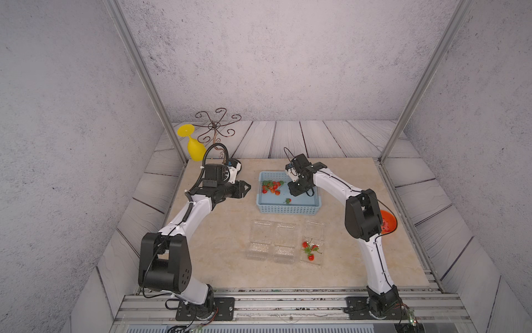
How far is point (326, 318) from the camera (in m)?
0.736
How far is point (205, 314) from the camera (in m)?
0.681
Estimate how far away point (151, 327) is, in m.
0.717
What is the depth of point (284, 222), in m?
0.970
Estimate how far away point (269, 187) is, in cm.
108.4
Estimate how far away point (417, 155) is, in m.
0.981
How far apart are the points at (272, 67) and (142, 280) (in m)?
0.854
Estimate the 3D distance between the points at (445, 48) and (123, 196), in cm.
132.3
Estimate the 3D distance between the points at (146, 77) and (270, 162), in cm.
70.7
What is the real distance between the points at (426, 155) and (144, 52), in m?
1.260
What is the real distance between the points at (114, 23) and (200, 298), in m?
0.963
